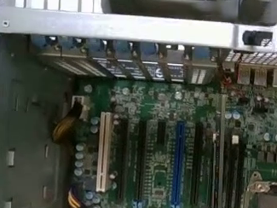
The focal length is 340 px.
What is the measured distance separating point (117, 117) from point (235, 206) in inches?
6.41

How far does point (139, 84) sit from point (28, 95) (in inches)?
5.04

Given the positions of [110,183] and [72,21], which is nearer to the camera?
[72,21]

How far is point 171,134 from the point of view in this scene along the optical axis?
37.0 centimetres

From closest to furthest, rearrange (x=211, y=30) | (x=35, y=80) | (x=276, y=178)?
(x=211, y=30) < (x=35, y=80) < (x=276, y=178)

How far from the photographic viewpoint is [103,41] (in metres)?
0.267

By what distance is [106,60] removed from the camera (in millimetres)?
283

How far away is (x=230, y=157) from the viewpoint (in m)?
0.356

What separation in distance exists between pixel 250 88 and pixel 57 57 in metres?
0.200

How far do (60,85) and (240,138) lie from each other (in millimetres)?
196

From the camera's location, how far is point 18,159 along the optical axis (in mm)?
278

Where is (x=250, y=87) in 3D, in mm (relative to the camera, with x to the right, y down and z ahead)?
(122, -19, 359)

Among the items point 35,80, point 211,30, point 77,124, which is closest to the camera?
point 211,30

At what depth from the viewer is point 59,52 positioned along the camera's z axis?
0.280 meters

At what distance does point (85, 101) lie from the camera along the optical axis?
0.383 metres

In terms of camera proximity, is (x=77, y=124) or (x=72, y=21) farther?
(x=77, y=124)

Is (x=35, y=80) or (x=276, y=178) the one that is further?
(x=276, y=178)

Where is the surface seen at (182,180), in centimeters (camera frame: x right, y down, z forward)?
(4.8, 8.5, 36.4)

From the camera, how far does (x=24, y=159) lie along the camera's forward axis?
289 mm

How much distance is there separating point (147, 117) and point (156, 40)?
158 mm

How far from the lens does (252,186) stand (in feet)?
1.151

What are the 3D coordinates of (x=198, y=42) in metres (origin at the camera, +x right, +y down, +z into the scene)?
(0.040, -0.041, 0.224)

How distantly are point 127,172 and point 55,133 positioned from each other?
0.096m
